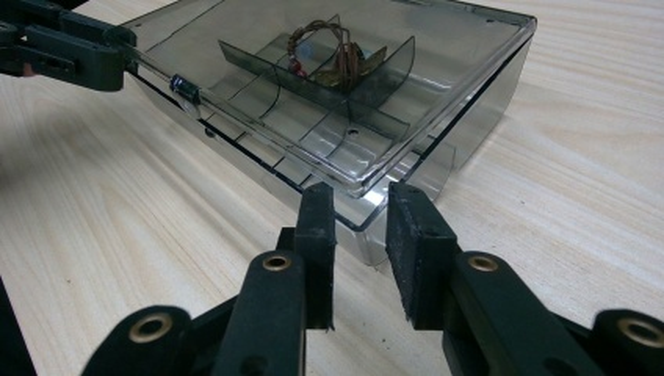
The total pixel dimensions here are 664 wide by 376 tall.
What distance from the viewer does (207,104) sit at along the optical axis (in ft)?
0.527

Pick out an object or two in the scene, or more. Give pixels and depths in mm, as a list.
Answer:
- box (487, 102): 146 mm
- small dark latch (187, 88): 162 mm

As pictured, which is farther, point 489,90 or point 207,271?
point 207,271

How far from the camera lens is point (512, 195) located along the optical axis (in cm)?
15.6

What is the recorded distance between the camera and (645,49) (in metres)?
0.190

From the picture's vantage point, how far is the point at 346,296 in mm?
145

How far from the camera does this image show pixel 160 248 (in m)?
0.178

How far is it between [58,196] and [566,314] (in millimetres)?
281

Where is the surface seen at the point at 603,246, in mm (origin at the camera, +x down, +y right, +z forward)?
(24, 110, 136)

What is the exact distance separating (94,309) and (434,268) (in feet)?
0.561

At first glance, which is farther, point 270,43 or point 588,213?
point 270,43

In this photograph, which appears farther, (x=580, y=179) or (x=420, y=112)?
(x=420, y=112)

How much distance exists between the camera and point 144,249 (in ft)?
0.589

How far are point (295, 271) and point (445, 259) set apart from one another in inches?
1.25

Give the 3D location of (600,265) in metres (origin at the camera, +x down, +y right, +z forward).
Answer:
(0.030, 0.105, 0.132)

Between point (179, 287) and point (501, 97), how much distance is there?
0.584ft

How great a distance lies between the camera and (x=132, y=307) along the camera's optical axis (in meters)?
0.162

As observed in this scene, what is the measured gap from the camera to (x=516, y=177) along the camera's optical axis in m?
0.161
